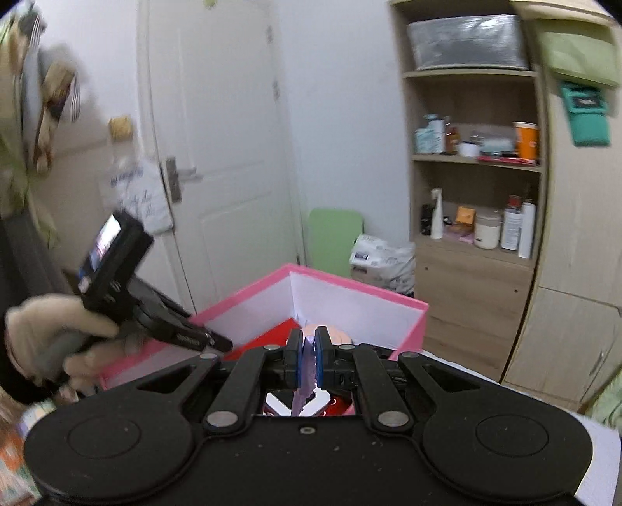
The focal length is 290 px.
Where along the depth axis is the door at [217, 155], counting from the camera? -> About 129.0 centimeters
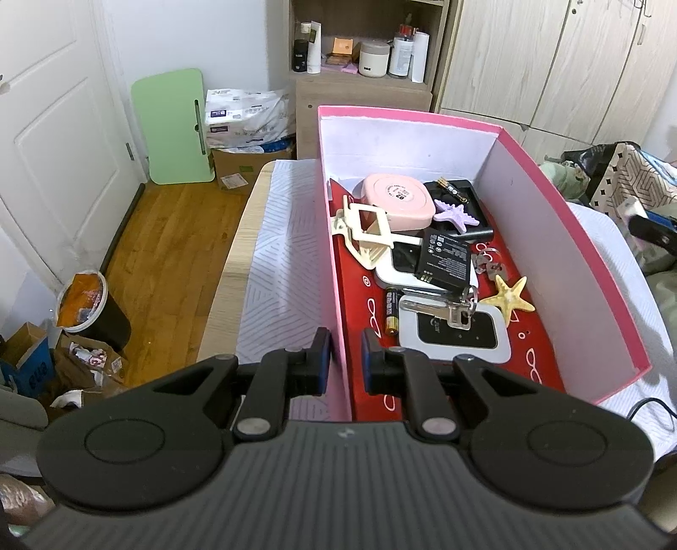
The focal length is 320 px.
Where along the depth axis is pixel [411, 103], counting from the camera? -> About 94.6 centimeters
